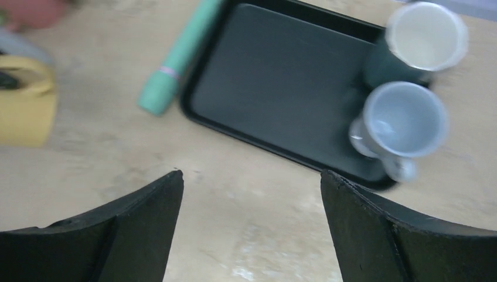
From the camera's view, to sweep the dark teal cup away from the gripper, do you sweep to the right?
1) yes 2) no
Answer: 1
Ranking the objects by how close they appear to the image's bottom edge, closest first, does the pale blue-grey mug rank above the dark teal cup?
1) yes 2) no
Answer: 1
